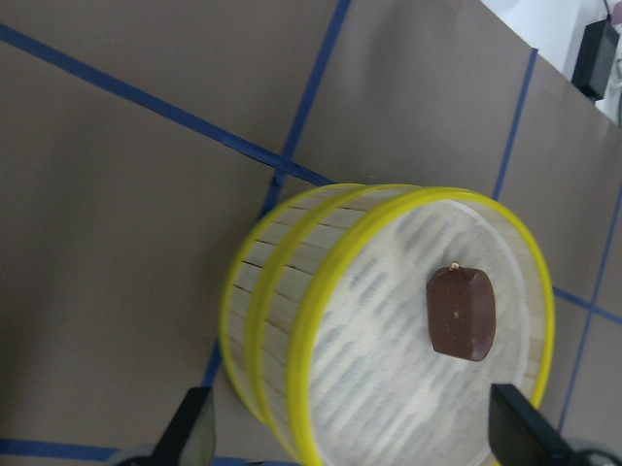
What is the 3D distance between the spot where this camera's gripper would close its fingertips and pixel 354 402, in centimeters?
15.3

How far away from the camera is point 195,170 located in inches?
12.67

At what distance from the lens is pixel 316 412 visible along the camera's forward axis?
11.17 inches

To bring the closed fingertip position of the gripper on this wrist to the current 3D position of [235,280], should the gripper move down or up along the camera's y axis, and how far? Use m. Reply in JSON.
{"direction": "up", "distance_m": 0.024}

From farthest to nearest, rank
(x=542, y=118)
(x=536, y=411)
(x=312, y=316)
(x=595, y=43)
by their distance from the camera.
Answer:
1. (x=595, y=43)
2. (x=542, y=118)
3. (x=312, y=316)
4. (x=536, y=411)

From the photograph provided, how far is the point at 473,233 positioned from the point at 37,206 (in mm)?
298

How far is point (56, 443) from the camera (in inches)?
11.49

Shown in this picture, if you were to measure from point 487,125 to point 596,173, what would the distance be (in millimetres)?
210

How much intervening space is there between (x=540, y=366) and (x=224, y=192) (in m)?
0.274

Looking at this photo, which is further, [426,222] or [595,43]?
[595,43]

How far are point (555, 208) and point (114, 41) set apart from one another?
19.28 inches

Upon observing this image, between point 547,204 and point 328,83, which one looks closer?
point 328,83

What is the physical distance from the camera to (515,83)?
0.480m

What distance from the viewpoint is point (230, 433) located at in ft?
1.150

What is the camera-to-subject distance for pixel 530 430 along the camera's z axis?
118 millimetres

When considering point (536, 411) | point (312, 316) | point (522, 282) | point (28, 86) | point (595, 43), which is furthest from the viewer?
point (595, 43)

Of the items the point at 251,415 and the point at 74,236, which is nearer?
the point at 74,236

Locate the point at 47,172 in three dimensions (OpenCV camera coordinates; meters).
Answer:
(-0.166, -0.037, 0.277)

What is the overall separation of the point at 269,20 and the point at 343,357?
0.252 meters

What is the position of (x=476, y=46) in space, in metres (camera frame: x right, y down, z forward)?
(0.161, -0.186, 0.448)

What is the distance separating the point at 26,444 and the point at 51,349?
6.1cm

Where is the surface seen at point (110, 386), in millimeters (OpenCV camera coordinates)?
(-140, 105, 305)

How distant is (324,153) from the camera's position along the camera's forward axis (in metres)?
0.372

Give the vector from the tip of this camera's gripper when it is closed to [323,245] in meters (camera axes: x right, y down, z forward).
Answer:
(-0.007, -0.051, 0.101)

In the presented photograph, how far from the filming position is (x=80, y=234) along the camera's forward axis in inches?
11.38

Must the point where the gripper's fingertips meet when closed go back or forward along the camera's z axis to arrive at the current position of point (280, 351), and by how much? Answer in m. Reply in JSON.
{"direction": "forward", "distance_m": 0.090}

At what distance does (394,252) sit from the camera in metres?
0.307
